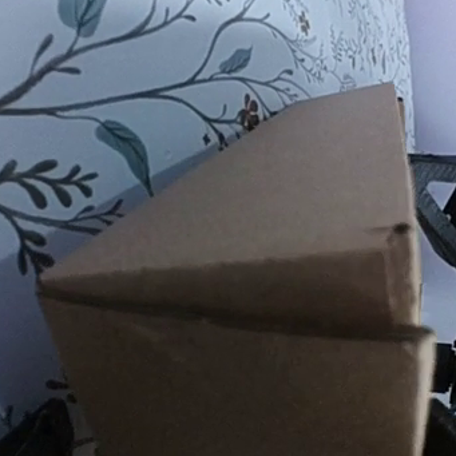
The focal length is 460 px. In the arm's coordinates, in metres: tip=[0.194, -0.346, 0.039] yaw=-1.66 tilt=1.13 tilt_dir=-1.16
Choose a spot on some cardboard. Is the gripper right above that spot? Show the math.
Cardboard: pixel (246, 352)
Going straight down, the gripper lands at: (113, 392)
Error right in the image ~ -0.027 m (measured in the arm's xy plane; from this camera angle, the point appears right of the landing spot)
Error up in the image ~ 0.030 m
Image right, in the arm's axes = (cos(yaw), sin(yaw)) = (cos(-1.66), sin(-1.66)) = (-0.089, -0.996)
Image up, in the arm's axes = (-sin(yaw), cos(yaw)) = (0.996, -0.089)
Move = error right * image right + error up * image up = -0.027 * (-0.089, -0.996) + 0.030 * (0.996, -0.089) = (0.032, 0.024) m
New position = tip + move = (0.194, -0.346) + (0.032, 0.024) = (0.226, -0.322) m
Length of the move = sqrt(0.032**2 + 0.024**2) = 0.040 m
Lined up (within 0.02 m)? 0.040 >= 0.02, so no
